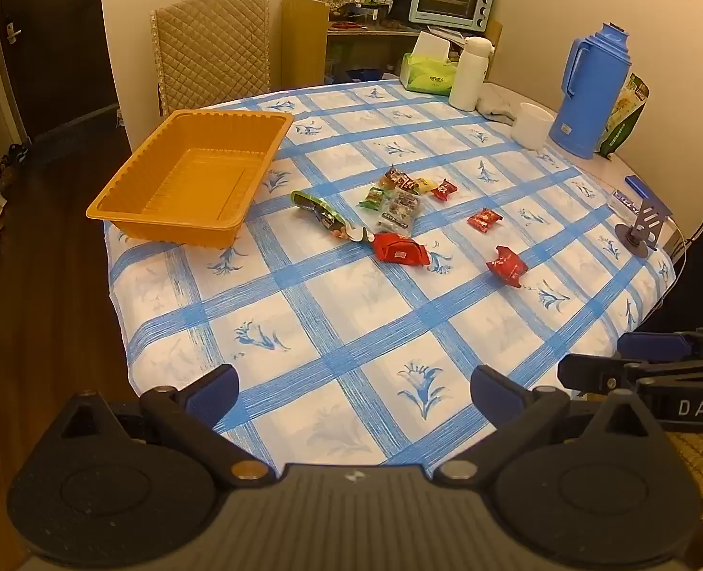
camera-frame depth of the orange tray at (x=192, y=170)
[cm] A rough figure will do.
50 centimeters
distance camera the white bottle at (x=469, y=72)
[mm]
676 millimeters
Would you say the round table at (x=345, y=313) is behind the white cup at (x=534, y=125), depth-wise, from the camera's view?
no
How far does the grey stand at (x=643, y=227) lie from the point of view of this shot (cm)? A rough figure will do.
48 centimeters
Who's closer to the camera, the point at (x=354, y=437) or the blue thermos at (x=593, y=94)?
the point at (x=354, y=437)
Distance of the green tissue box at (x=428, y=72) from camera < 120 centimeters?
yes
